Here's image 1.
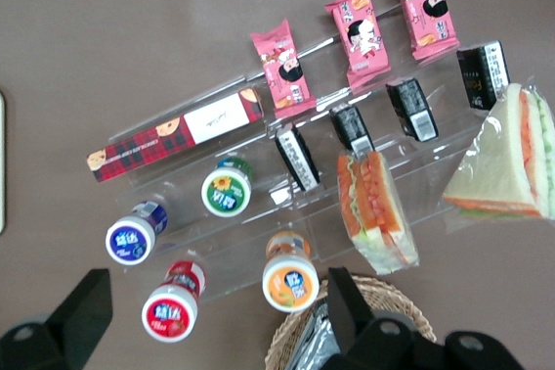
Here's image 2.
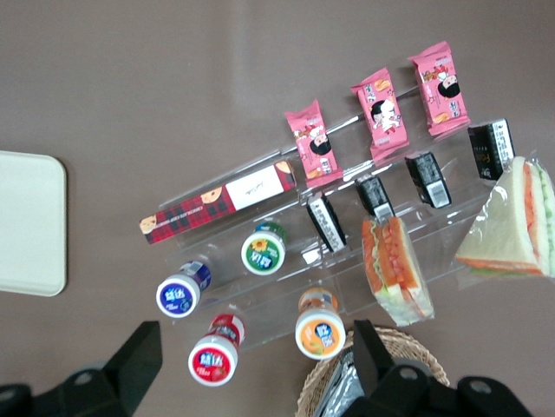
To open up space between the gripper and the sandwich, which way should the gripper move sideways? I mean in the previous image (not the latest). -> Left.
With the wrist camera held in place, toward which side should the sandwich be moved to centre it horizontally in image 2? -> Left.
